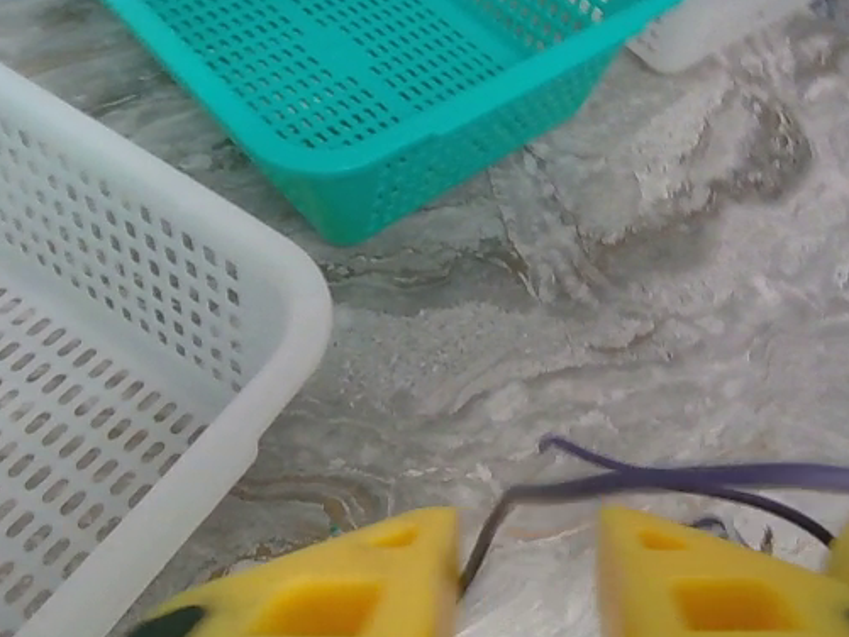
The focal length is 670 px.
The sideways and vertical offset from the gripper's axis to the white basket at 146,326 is 16.9 cm left and 6.7 cm down.
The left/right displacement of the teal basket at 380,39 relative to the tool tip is 10.0 cm left.
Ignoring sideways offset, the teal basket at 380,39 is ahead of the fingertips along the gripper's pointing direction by 41.3 cm.
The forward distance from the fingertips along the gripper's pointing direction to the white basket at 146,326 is 18.8 cm.
